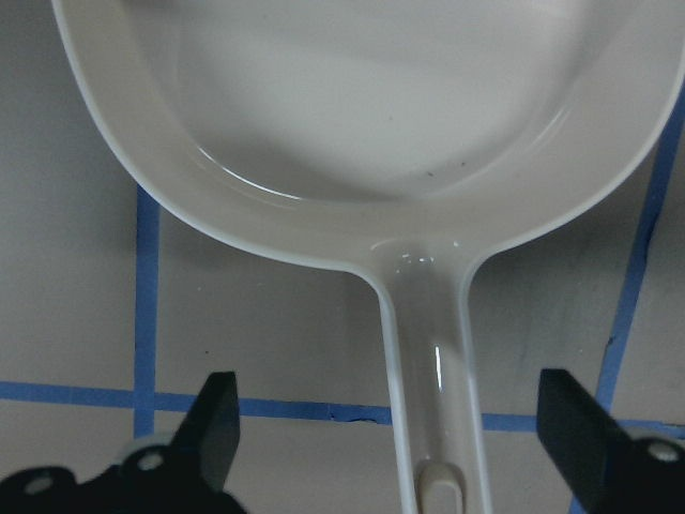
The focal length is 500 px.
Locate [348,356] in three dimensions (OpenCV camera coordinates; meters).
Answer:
(-0.001, 0.050, 0.247)

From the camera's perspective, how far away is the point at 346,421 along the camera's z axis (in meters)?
0.256

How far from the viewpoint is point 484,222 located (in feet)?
0.648

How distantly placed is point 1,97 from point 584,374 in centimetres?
30.2

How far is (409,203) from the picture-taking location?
23.0 centimetres

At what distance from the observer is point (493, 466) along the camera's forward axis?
271 millimetres

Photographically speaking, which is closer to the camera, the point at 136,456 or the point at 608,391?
the point at 136,456

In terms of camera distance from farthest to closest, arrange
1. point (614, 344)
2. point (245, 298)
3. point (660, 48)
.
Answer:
point (614, 344)
point (245, 298)
point (660, 48)

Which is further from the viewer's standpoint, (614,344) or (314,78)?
(614,344)

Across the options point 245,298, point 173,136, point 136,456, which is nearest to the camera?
point 136,456

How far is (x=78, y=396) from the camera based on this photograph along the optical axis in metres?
0.241

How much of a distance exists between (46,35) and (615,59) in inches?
9.12

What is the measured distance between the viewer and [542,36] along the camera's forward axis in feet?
0.705

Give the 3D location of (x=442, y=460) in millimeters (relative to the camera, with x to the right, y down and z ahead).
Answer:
(34, 77, 187)

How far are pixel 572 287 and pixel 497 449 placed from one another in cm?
9.6

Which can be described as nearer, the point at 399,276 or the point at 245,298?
the point at 399,276

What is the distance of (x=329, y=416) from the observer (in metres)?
0.254

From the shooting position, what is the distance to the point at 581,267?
0.810 ft

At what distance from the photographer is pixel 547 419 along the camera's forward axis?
0.134 m

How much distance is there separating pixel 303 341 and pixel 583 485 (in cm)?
15.1

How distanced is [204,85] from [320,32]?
5.3cm

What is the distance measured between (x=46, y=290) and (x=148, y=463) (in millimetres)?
168

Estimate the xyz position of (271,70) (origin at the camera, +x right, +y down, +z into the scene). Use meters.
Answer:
(-0.033, -0.078, 0.209)
